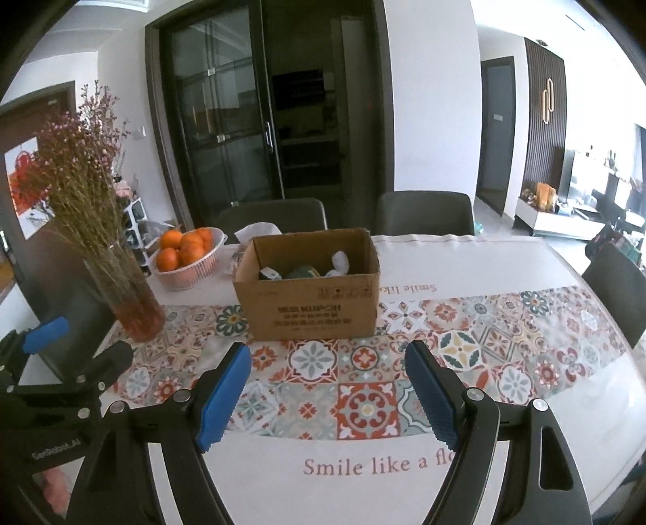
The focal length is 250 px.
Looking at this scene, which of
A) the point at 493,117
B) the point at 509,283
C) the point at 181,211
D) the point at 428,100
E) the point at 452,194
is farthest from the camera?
the point at 493,117

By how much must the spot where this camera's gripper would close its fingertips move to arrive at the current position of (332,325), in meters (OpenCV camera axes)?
(0.009, 0.046, 0.303)

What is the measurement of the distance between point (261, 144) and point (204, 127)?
17.70 inches

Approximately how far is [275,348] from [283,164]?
1429 mm

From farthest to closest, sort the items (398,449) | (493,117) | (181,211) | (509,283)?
(493,117) → (181,211) → (509,283) → (398,449)

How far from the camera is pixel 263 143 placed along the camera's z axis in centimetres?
141.5

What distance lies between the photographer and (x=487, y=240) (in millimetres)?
704

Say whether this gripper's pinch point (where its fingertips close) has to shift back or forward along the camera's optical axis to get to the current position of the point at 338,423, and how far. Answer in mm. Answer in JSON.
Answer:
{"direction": "forward", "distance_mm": 200}

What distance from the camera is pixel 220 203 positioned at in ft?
5.515

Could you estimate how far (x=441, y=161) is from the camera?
1.329 meters

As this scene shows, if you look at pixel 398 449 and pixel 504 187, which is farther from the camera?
pixel 504 187

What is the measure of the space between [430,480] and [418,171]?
1.550m

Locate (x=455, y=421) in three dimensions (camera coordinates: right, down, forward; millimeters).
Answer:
(44, 49, 66)

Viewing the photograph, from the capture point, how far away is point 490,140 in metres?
2.309

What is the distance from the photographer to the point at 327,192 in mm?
1807

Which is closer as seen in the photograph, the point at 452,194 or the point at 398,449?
the point at 398,449

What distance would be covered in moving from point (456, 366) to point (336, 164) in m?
1.628

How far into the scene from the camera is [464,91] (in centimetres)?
101.5

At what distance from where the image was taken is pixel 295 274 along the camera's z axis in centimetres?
49.1

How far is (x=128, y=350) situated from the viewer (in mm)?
113

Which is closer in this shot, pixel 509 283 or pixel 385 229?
pixel 509 283

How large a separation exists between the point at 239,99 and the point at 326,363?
161.6 cm

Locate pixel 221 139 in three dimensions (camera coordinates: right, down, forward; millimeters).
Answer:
(-716, -935, 1388)

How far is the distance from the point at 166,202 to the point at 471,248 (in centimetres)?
192.6

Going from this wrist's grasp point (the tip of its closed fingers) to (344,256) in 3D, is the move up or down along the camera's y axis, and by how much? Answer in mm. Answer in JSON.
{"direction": "up", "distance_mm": 80}

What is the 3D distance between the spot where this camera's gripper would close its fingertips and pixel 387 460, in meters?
0.274

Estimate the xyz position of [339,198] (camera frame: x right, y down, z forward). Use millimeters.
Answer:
(98, -605, 1837)
